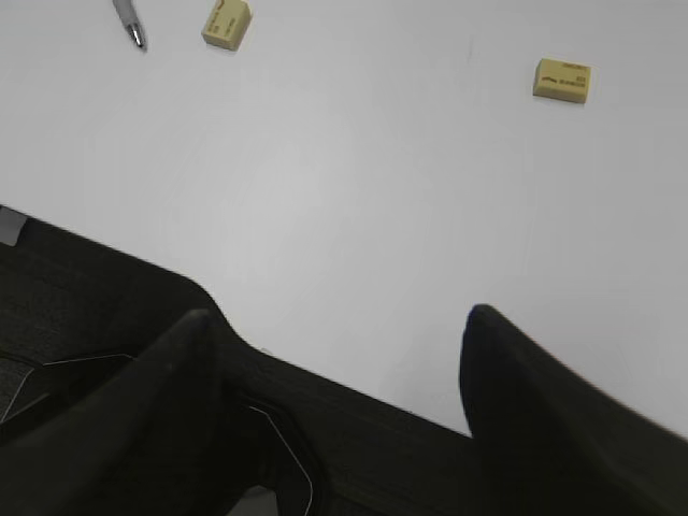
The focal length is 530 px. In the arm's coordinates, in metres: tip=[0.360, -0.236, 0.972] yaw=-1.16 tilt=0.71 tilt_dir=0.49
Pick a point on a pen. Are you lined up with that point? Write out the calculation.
Pen: pixel (127, 20)
Going straight down, the gripper lands at: (357, 373)
Offset right in the image ≈ -0.150 m
Offset up in the image ≈ 0.233 m
Image right, in the arm's axes = (cos(yaw), sin(yaw)) = (cos(-1.16), sin(-1.16)) = (0.399, -0.917)
Image up, in the arm's axes = (-sin(yaw), cos(yaw)) = (0.917, 0.399)
Move = offset right * image right + offset up * image up = -0.150 * (0.399, -0.917) + 0.233 * (0.917, 0.399) = (0.154, 0.231) m
Target = tip + move = (0.360, -0.236) + (0.154, 0.231) = (0.514, -0.005) m
Distance to move = sqrt(0.154^2 + 0.231^2) = 0.278 m
Lined up (within 0.02 m)? 0.278 >= 0.02, so no
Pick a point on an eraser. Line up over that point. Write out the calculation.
Eraser: pixel (562, 81)
Going straight down, the gripper lands at: (357, 373)
Offset right in the image ≈ 0.134 m
Offset up in the image ≈ 0.178 m
Image right, in the arm's axes = (cos(yaw), sin(yaw)) = (cos(-1.16), sin(-1.16)) = (0.399, -0.917)
Image up, in the arm's axes = (-sin(yaw), cos(yaw)) = (0.917, 0.399)
Move = offset right * image right + offset up * image up = 0.134 * (0.399, -0.917) + 0.178 * (0.917, 0.399) = (0.217, -0.052) m
Target = tip + move = (0.360, -0.236) + (0.217, -0.052) = (0.577, -0.288) m
Distance to move = sqrt(0.217^2 + (-0.052)^2) = 0.223 m
Lined up already (within 0.02 m)? 0.223 >= 0.02, so no
